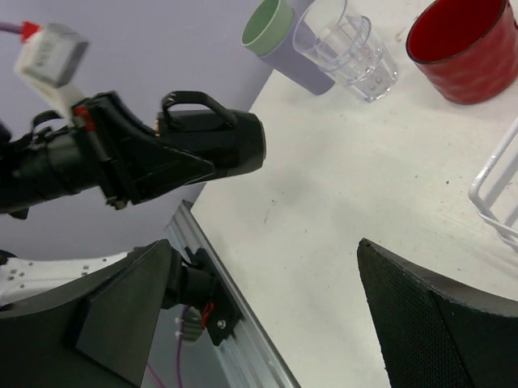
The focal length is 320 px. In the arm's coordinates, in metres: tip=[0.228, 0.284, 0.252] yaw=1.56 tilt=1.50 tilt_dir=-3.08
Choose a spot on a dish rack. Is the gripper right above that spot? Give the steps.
Dish rack: pixel (494, 190)
Where the gripper would land: (454, 320)
Error right in the image: about 0.080 m
Error up in the image: about 0.052 m
Image right, in the arm's axes = (cos(yaw), sin(yaw)) = (cos(1.56), sin(1.56)) = (0.011, 1.000)
Image up, in the arm's axes = (-sin(yaw), cos(yaw)) = (-1.000, 0.011)
Move = error right * image right + error up * image up = 0.080 * (0.011, 1.000) + 0.052 * (-1.000, 0.011) = (-0.051, 0.081) m
Goal = tip + move = (0.228, 0.284) + (-0.051, 0.081) = (0.177, 0.365) m
Distance to move = sqrt((-0.051)^2 + 0.081^2) = 0.096 m
Lined up (within 0.02 m)? 0.096 >= 0.02, so no
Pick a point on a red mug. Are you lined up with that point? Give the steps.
Red mug: pixel (461, 40)
Where the gripper would land: (454, 320)
Error right in the image: about 0.110 m
Error up in the image: about 0.278 m
Image right, in the arm's axes = (cos(yaw), sin(yaw)) = (cos(1.56), sin(1.56)) = (0.011, 1.000)
Image up, in the arm's axes = (-sin(yaw), cos(yaw)) = (-1.000, 0.011)
Move = error right * image right + error up * image up = 0.110 * (0.011, 1.000) + 0.278 * (-1.000, 0.011) = (-0.277, 0.113) m
Goal = tip + move = (0.228, 0.284) + (-0.277, 0.113) = (-0.049, 0.397) m
Distance to move = sqrt((-0.277)^2 + 0.113^2) = 0.299 m
Lined up (within 0.02 m)? 0.299 >= 0.02, so no
